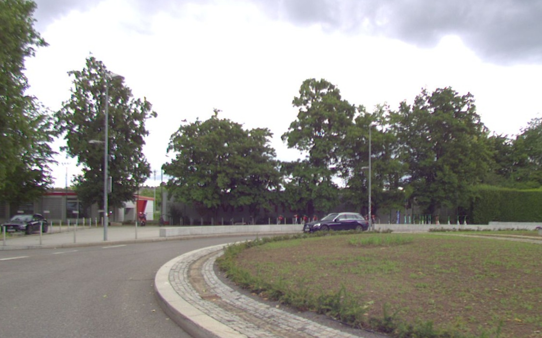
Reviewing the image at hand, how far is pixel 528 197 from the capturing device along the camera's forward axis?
48333 millimetres

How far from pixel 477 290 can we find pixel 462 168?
146 feet

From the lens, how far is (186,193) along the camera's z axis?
46.9 metres

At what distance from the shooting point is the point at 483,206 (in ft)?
158

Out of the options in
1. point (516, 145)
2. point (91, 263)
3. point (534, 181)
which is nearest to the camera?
point (91, 263)

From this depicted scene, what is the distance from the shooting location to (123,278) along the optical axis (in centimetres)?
1171

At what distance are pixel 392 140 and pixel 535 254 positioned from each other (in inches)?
1509

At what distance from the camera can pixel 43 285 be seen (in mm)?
10631

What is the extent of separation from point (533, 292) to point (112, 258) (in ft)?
47.9

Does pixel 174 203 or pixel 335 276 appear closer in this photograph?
pixel 335 276

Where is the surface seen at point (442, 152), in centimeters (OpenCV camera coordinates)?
(1824, -177, 5007)

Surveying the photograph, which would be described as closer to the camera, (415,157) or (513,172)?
(415,157)

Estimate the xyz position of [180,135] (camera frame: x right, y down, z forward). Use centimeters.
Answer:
(-913, -321, 4950)

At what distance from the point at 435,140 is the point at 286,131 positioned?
50.4ft

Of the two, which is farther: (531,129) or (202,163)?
(531,129)

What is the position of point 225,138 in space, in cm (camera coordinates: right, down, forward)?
(-461, -302, 4987)

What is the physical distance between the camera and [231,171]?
46708 millimetres

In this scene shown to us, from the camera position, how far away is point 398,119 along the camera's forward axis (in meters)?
48.6

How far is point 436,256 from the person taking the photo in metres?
10.1

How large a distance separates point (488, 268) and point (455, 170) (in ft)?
144

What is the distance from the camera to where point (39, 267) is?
48.0 feet

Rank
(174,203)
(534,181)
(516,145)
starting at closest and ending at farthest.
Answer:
(174,203) < (534,181) < (516,145)

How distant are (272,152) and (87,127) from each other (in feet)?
60.3
